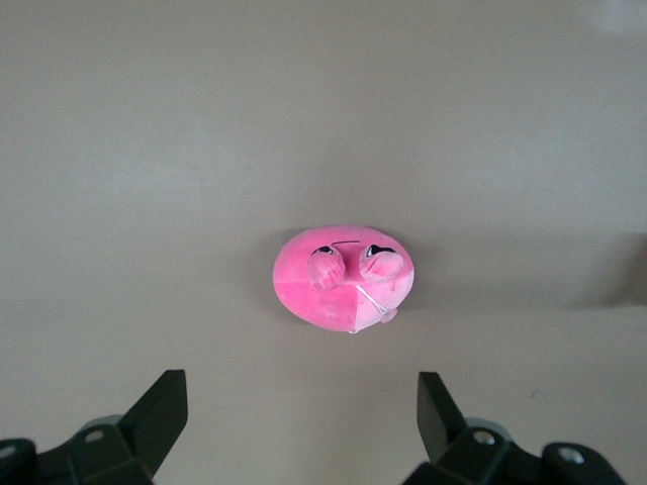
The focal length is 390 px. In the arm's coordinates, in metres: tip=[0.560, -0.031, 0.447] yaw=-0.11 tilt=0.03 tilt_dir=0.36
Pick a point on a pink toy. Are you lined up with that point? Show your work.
Pink toy: pixel (342, 277)
Spot straight below the gripper: (312, 282)
Offset right in the picture ≈ 0.034 m
Offset up in the picture ≈ 0.006 m
Picture right, in the arm's axes = (cos(yaw), sin(yaw)) = (cos(-0.11), sin(-0.11)) = (0.994, -0.110)
Picture up, in the arm's axes = (-sin(yaw), cos(yaw)) = (0.110, 0.994)
Move = offset right × picture right + offset up × picture up = 0.034 × (0.994, -0.110) + 0.006 × (0.110, 0.994) = (0.034, 0.002) m
Goal = tip + move = (0.560, -0.031) + (0.034, 0.002) = (0.594, -0.029) m
Distance to move = √(0.034² + 0.002²) = 0.034 m
Lined up (within 0.02 m)? 0.034 ≥ 0.02, so no
